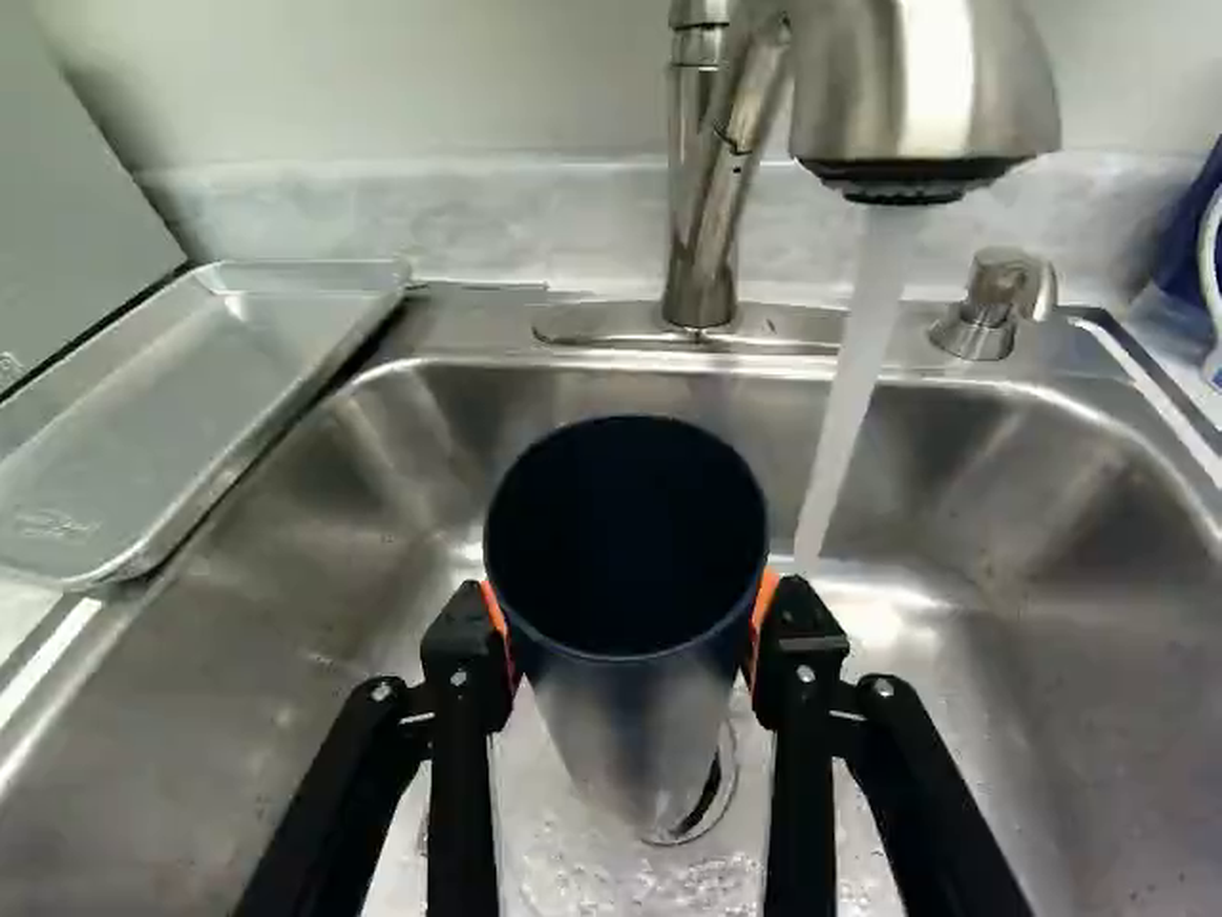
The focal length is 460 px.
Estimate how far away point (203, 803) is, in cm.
24.1
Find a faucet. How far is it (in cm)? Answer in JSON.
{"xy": [927, 86], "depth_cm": 7.9}
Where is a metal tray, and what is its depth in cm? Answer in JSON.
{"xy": [182, 411], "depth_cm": 33.8}
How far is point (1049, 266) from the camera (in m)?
0.236
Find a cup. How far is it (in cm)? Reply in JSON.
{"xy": [650, 698], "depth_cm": 10.4}
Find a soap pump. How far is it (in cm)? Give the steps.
Location: (990, 308)
Opposite edges: (967, 359), (1031, 255)
Apparent size = sqrt((1031 - 967)**2 + (359 - 255)**2) = 122 px
Actual size ~ 7.4 cm
Distance = focal length * actual size / apparent size = 460 * 7.4 / 122 = 27.9 cm
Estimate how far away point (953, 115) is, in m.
0.077
